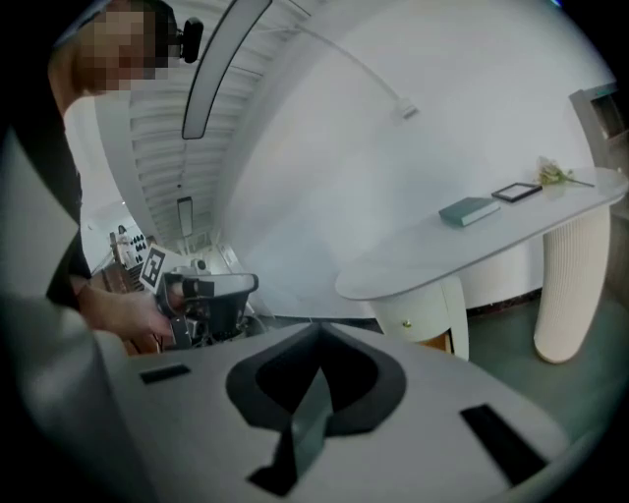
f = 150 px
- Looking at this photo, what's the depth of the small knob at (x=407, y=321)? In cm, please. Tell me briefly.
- The distance between the lens and the small knob at (x=407, y=321) is 40.9 cm.
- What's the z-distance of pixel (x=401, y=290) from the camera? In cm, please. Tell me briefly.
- Along the camera's viewing axis, pixel (x=401, y=290) is 33.4 cm out.
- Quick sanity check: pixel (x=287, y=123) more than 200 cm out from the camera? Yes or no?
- No
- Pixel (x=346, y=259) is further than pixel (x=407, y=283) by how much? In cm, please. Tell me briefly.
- Subtracting the depth of pixel (x=407, y=283) from that of pixel (x=346, y=259) gives 83.1 cm.
